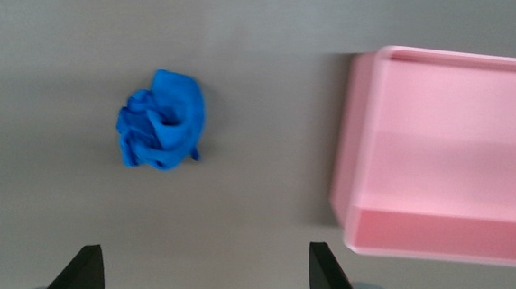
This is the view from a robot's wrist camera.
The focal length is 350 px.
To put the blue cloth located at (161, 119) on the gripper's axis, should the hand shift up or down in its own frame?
Up.
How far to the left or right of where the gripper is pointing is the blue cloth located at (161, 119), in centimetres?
7 cm to the left.
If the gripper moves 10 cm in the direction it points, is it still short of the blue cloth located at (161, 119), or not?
Yes.
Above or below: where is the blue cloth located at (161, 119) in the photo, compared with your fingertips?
Above.
